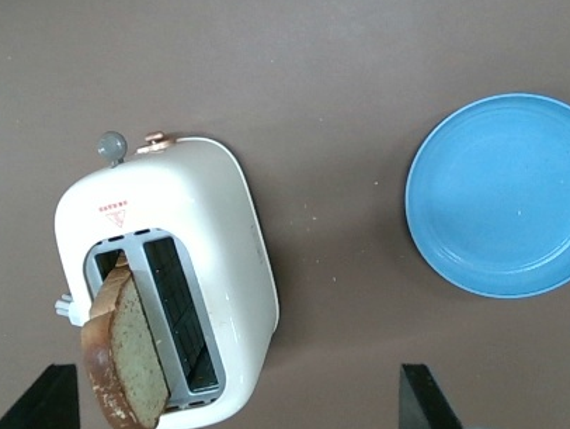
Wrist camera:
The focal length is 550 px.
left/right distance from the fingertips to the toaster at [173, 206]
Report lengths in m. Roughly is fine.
Around 0.07 metres to the left.

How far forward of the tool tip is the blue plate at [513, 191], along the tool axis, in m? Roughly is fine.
That'd be 0.37 metres.

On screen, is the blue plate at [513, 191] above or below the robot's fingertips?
The blue plate at [513, 191] appears above the robot's fingertips in the picture.

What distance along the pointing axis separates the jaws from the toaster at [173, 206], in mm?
249 millimetres ahead.

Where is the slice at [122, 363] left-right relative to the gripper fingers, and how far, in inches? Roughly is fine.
4 inches to the left.

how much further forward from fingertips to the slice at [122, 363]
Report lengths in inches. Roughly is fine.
Something like 8 inches.

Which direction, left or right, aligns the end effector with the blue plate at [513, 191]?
Pretty sure it's right.

